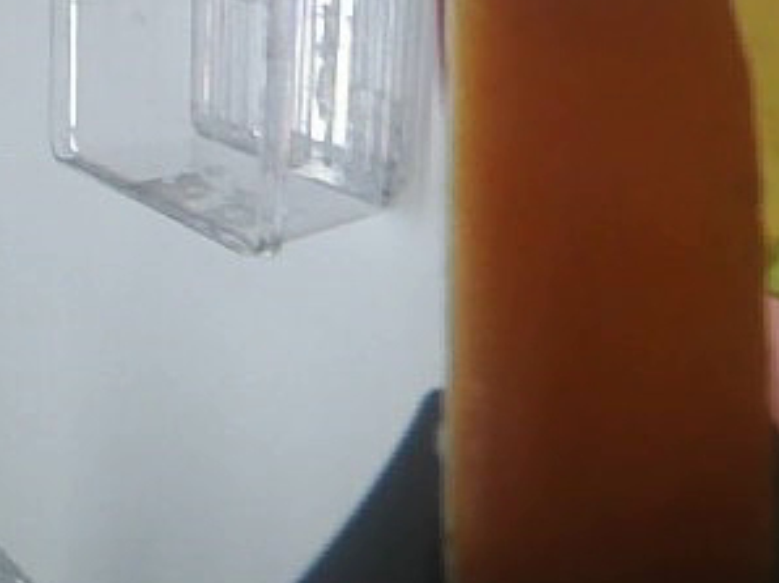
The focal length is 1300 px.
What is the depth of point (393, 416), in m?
0.422
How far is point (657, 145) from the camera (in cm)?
7.5
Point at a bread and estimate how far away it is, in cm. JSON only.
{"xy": [607, 437], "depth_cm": 7.5}
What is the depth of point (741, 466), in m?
0.077
